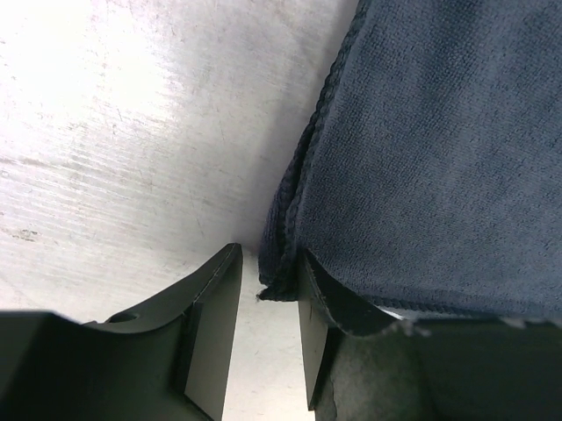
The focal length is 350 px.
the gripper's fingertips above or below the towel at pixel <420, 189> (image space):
Below
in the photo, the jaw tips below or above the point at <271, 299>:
Above
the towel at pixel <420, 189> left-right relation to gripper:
Right
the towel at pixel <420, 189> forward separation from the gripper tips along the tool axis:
0.5 inches
